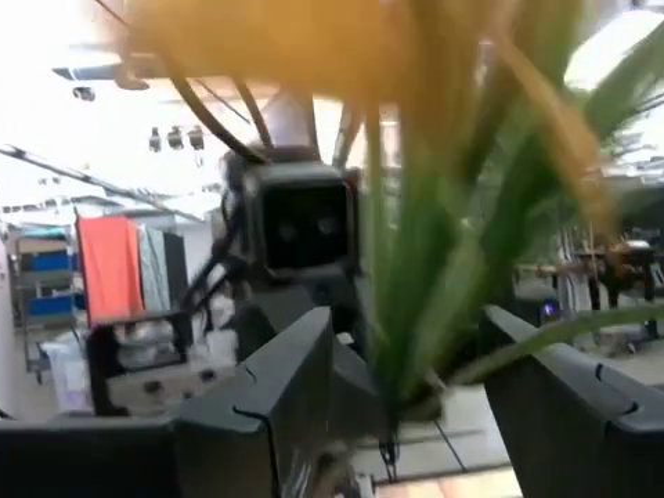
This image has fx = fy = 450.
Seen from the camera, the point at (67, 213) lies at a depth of 404.1 centimetres.
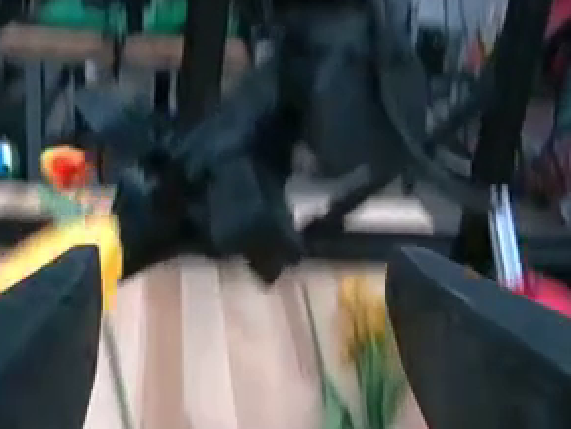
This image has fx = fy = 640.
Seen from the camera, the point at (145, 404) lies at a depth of 55.5 centimetres.
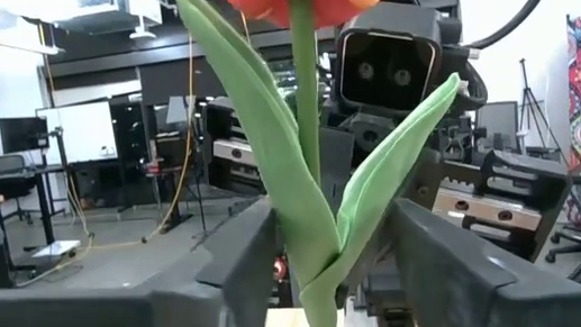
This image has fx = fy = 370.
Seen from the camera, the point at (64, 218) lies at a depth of 488.3 centimetres.
